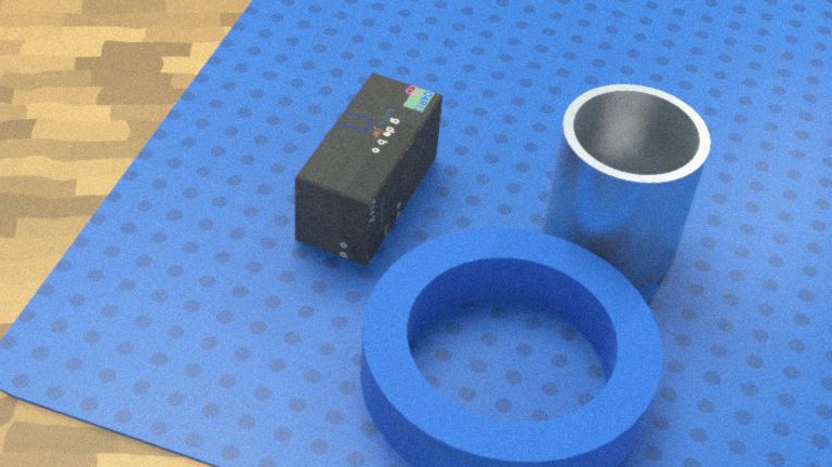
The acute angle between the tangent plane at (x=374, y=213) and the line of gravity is 0°.
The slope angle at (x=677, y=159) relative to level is 90°.
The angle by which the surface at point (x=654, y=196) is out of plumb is 0°.
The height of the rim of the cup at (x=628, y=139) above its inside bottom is 5.6 centimeters.
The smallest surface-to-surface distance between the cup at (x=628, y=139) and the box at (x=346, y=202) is 5.5 centimeters.
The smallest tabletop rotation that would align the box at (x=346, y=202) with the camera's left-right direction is 67°.
